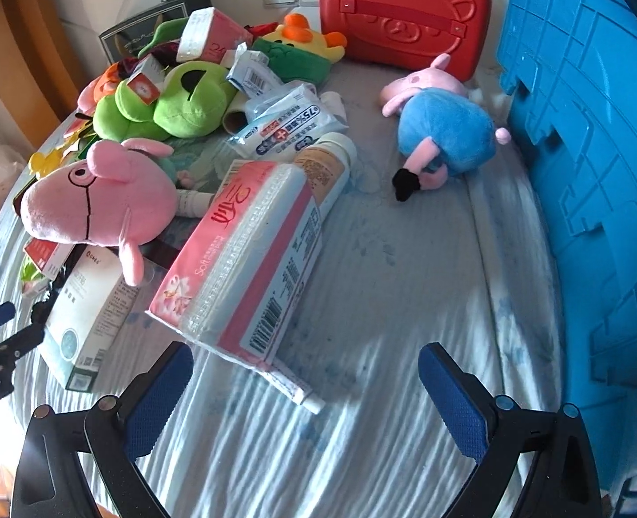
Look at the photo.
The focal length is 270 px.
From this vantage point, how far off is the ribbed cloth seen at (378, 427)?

Around 6.6 inches.

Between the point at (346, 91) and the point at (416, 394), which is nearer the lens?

The point at (416, 394).

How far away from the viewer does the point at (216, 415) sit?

Around 6.7 inches.

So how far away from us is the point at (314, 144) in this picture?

Around 9.2 inches.

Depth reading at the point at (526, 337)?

Around 7.1 inches.

